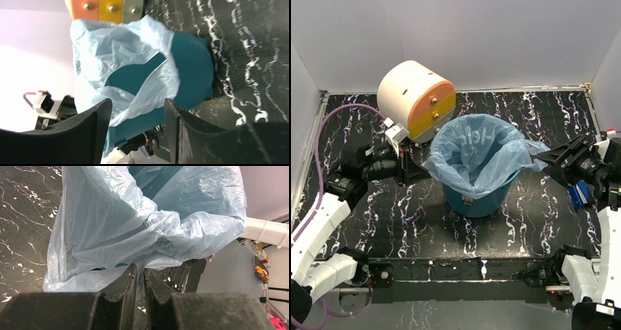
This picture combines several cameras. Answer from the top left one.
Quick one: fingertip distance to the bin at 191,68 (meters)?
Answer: 0.162 metres
